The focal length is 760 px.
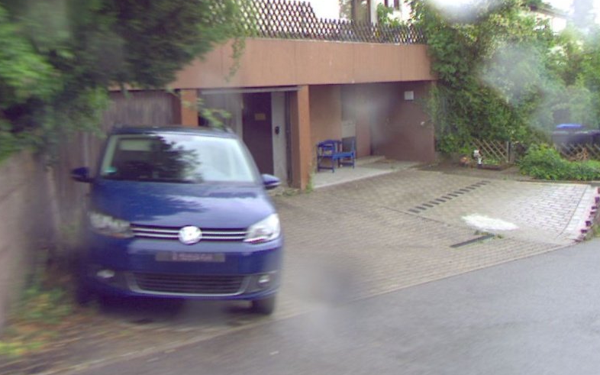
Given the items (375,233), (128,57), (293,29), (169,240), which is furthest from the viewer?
(293,29)

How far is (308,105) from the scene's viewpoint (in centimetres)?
2001

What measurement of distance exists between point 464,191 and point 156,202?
12.5m

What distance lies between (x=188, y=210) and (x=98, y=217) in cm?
77

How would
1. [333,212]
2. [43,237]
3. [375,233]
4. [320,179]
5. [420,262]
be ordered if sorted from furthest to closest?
[320,179] → [333,212] → [375,233] → [420,262] → [43,237]

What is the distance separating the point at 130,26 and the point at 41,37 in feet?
8.65

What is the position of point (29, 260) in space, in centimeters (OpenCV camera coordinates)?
(-249, 66, 674)

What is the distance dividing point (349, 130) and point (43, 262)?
49.1 feet

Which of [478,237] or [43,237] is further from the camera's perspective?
[478,237]

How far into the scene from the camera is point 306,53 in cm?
1648

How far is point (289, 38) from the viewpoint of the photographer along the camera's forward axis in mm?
15846

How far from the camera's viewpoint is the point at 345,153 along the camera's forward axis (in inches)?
819

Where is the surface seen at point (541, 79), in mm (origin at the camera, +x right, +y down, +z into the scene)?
(6694, -2985, 23288)

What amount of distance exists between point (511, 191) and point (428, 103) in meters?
5.17

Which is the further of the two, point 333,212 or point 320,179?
point 320,179

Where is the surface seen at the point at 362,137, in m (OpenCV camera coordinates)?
(1.75, -1.40, 22.74)

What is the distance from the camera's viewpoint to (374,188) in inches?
684

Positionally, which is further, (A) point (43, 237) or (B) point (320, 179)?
(B) point (320, 179)

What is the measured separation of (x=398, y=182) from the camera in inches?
717

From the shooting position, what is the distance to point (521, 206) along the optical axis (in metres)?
16.8

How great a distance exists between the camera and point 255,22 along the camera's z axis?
49.6 feet

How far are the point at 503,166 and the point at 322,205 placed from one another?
305 inches

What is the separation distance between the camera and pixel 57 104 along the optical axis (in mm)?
8046
